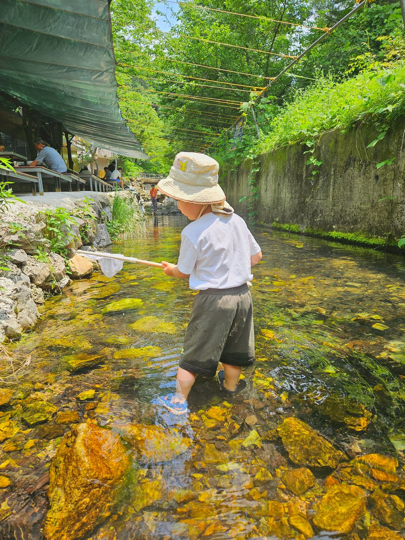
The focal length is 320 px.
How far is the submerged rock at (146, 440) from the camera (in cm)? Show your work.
Edge pixels: (114, 432), (189, 438)
True size ≈ 35.7 cm
Apparent size = √((189 - 114)² + (438 - 432)²) = 75 px
Depth = focal length · true size / apparent size = 320 · 35.7 / 75 = 152.3 cm
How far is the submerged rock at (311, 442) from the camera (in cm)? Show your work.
Edge pixels: (280, 424), (334, 468)
True size ≈ 31.6 cm
Apparent size = √((334 - 280)² + (468 - 424)²) = 70 px
Depth = focal length · true size / apparent size = 320 · 31.6 / 70 = 144.5 cm
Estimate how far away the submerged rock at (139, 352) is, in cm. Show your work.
Edge pixels: (113, 354), (160, 350)
True size ≈ 35.0 cm
Apparent size = √((160 - 113)² + (354 - 350)²) = 47 px
Depth = focal length · true size / apparent size = 320 · 35.0 / 47 = 238.3 cm
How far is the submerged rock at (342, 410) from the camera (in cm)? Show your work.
Edge pixels: (324, 400), (369, 423)
True size ≈ 26.2 cm
Apparent size = √((369 - 324)² + (423 - 400)²) = 51 px
Depth = focal length · true size / apparent size = 320 · 26.2 / 51 = 164.4 cm
